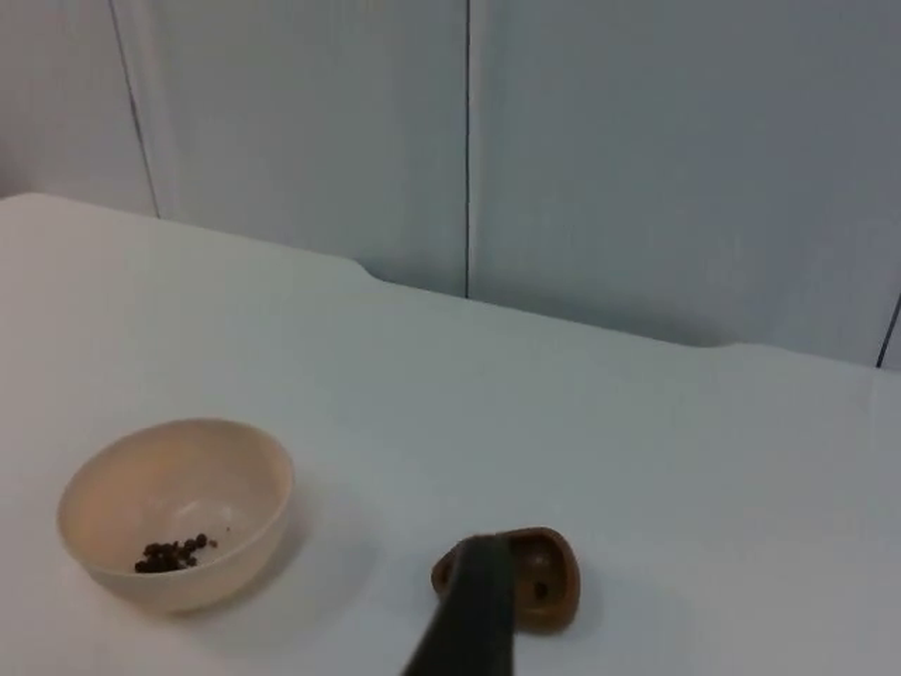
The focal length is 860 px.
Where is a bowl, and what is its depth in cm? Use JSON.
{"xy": [179, 479], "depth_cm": 61.5}
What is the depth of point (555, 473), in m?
0.660
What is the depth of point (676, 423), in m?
0.711
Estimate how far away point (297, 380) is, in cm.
76.1
